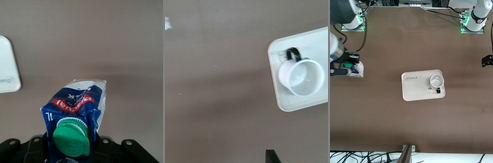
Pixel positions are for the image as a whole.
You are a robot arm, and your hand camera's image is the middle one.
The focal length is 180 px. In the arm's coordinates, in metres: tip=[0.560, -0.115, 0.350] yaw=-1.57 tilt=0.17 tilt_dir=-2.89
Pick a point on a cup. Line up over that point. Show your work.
Cup: pixel (301, 76)
Spot straight below the gripper: (216, 78)
Offset right in the picture ≈ 0.252 m
Offset up in the picture ≈ -0.003 m
Picture right, in the arm's axes = (cos(yaw), sin(yaw)) = (cos(-1.57), sin(-1.57)) = (0.001, -1.000)
Picture up, in the arm's axes = (-sin(yaw), cos(yaw)) = (1.000, 0.001)
Move = offset right · picture right + offset up · picture up = 0.252 · (0.001, -1.000) + (-0.003) · (1.000, 0.001) = (-0.003, -0.252) m
Target = tip + move = (0.560, -0.115) + (-0.003, -0.252) = (0.557, -0.367) m
Length of the move = √((-0.003)² + (-0.252)²) = 0.252 m
Lined up before the move (within 0.02 m)? 0.252 ≥ 0.02, so no
